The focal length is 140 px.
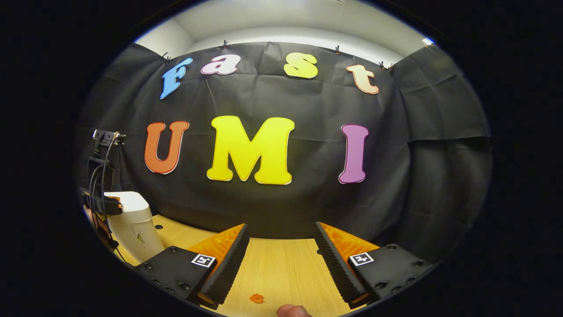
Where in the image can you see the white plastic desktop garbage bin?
(134, 225)

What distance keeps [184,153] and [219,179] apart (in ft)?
0.697

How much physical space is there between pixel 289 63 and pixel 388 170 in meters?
0.849

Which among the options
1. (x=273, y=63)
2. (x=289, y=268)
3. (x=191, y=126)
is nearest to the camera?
(x=289, y=268)

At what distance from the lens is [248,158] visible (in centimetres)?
52.3

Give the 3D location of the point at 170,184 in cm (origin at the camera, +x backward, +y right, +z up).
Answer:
(-49.8, -51.9, -11.6)

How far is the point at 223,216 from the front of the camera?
0.539m

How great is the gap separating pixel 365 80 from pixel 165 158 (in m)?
1.238

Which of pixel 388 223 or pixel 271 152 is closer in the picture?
pixel 271 152

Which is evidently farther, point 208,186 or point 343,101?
point 343,101

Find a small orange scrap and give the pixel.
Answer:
[257, 298]

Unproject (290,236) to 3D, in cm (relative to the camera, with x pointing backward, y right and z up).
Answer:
(-59.9, 4.0, -40.7)

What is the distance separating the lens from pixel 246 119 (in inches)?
20.91

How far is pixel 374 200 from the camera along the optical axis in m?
0.591

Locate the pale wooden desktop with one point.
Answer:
[281,268]

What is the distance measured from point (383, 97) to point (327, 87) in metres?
0.407

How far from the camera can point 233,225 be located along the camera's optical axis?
555 mm

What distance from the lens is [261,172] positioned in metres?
0.528

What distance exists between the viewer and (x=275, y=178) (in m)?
0.533

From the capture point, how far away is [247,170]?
52.3 cm
